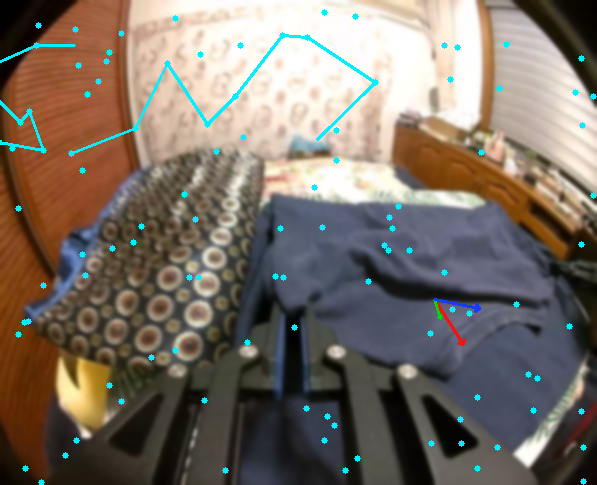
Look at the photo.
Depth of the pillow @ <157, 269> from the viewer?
11.9 centimetres
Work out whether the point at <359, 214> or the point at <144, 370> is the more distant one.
The point at <359, 214>
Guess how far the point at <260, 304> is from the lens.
14.0 centimetres
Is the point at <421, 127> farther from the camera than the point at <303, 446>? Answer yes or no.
Yes
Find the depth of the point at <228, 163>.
25.5 centimetres
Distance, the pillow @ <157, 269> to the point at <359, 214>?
22.3 centimetres
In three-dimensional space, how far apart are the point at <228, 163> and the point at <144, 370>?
23.6 centimetres
